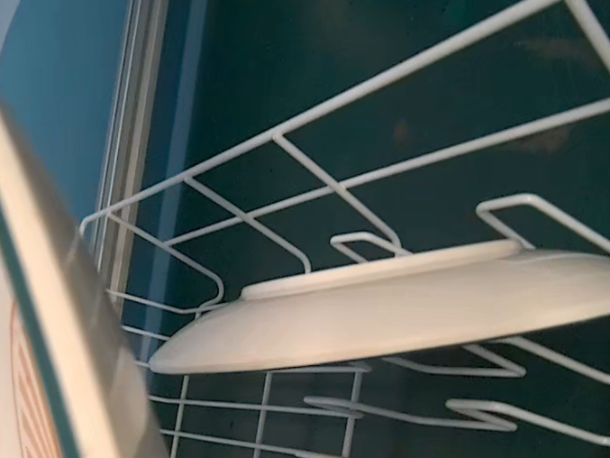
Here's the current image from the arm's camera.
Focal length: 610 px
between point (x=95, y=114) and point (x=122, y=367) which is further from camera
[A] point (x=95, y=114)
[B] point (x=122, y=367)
A
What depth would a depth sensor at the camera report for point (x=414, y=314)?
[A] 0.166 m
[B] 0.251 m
A
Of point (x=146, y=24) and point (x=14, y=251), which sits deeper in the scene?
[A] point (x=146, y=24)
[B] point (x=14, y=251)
A
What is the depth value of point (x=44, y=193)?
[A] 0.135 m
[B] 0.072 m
B
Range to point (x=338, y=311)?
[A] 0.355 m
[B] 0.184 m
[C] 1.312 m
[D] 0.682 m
B
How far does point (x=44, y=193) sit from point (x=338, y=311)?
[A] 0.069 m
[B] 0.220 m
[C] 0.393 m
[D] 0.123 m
D
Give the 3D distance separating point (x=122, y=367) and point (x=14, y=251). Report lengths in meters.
0.017 m.
